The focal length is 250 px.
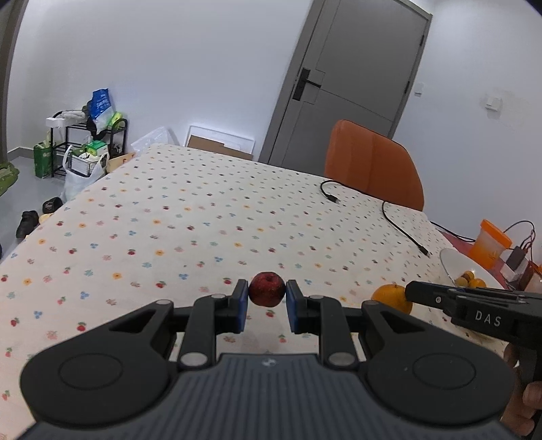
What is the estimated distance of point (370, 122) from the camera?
1632 millimetres

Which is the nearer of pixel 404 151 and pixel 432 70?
pixel 404 151

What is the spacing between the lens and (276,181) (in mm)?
467

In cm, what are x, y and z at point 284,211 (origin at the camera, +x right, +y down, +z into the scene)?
(2.1, -2.2, 36.6)

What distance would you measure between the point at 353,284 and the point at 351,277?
0.039 feet

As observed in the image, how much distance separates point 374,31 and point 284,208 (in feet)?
5.86

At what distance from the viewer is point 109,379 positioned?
4.4 cm

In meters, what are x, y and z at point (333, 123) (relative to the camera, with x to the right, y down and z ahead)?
(0.447, -0.728, 1.633)

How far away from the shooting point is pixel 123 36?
3.895ft

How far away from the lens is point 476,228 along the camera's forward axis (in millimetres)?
875

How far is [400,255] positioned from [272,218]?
21.0 cm

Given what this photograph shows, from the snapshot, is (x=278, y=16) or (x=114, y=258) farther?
(x=278, y=16)

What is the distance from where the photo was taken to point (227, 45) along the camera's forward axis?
1333mm

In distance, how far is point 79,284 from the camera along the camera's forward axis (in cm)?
15.0

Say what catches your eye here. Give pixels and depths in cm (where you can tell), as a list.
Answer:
- small dark red apple [267, 292]: 14.4 cm
- orange [391, 298]
- orange-lidded jar [490, 242]

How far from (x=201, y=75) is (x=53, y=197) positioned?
133.6cm

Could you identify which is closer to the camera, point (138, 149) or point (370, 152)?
point (370, 152)

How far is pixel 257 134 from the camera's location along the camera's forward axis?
166.6 centimetres
